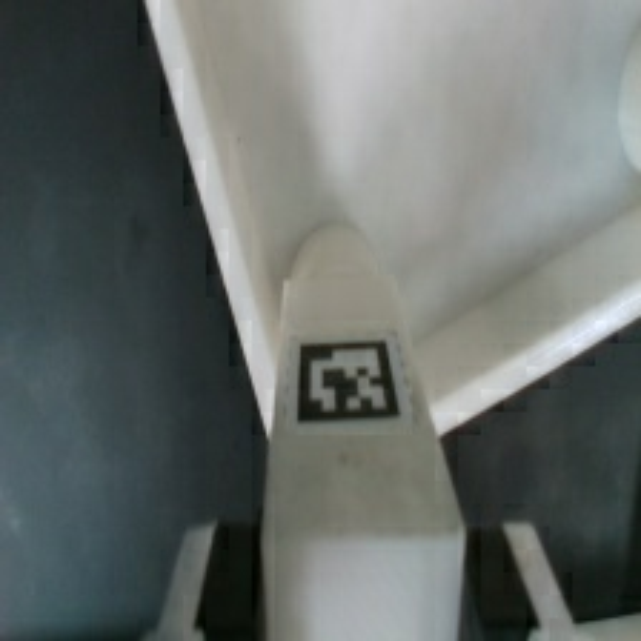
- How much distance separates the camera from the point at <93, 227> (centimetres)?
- 15.1 cm
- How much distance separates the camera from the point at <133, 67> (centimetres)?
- 14.1 cm
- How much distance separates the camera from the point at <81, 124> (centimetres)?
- 14.4 cm
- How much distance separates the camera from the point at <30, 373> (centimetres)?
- 16.1 cm
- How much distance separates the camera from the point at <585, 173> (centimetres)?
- 15.4 cm
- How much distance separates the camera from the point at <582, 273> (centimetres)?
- 15.3 cm
